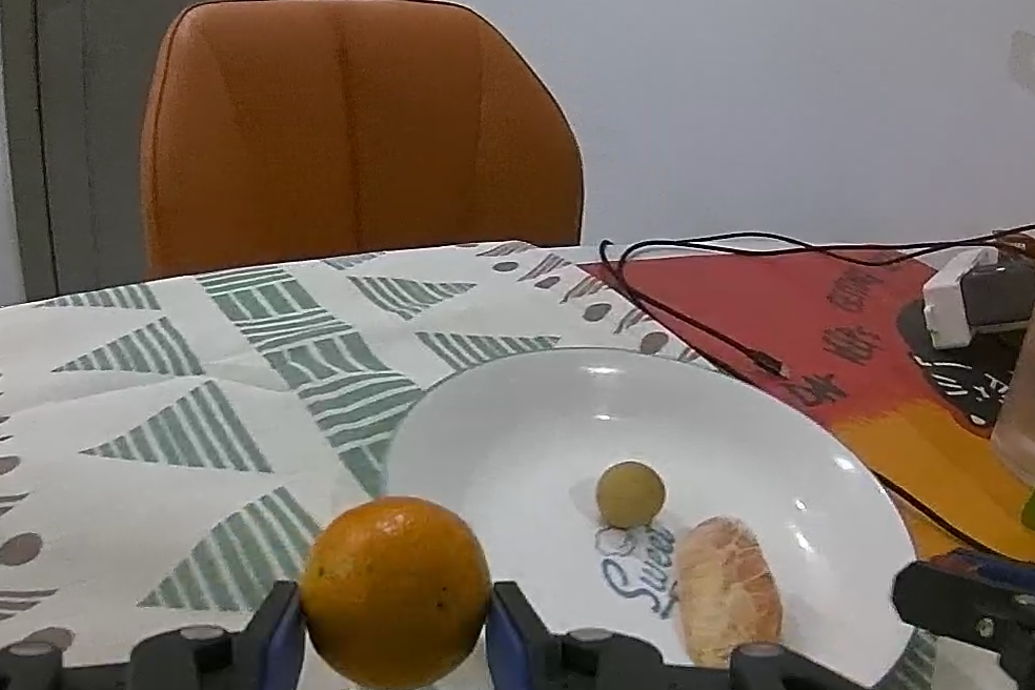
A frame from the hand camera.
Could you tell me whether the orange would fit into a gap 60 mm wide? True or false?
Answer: true
